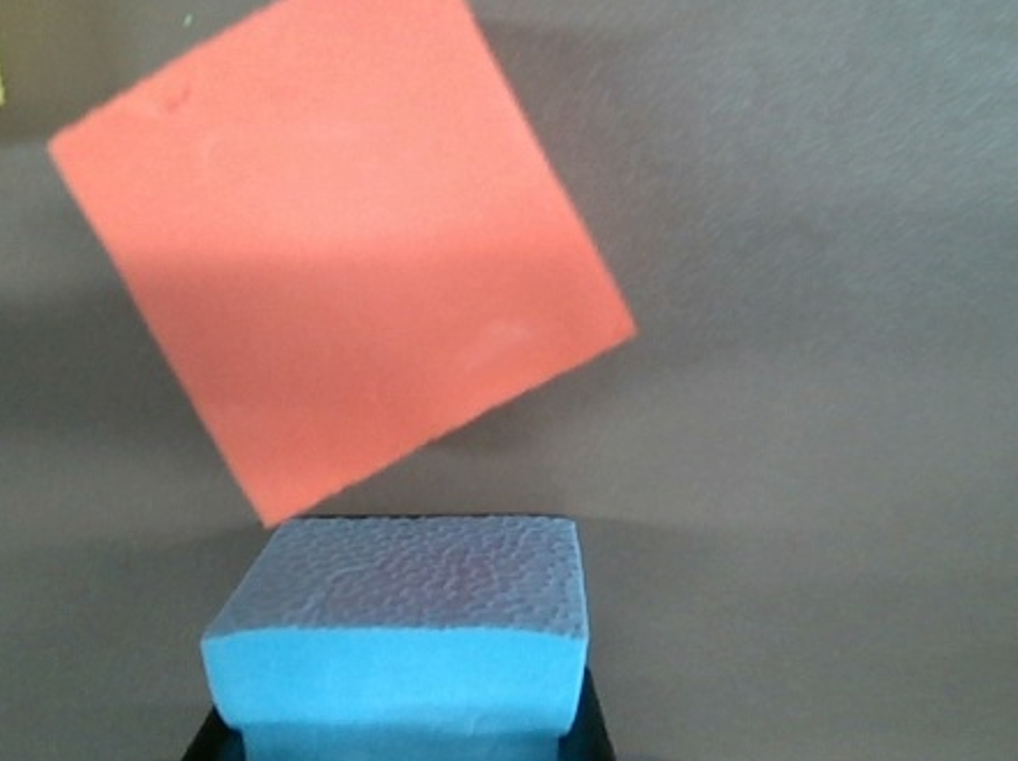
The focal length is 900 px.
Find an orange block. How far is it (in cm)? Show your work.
Pixel: (328, 208)
Edges: (232, 29), (448, 429)
Apparent span = √((448 - 232)² + (429 - 29)²) = 455 px
Real span ≈ 6.0 cm
Depth = focal length · real span / apparent span = 900 · 6.0 / 455 = 11.9 cm
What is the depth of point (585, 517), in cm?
18.7
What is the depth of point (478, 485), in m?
0.186
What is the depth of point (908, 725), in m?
0.191
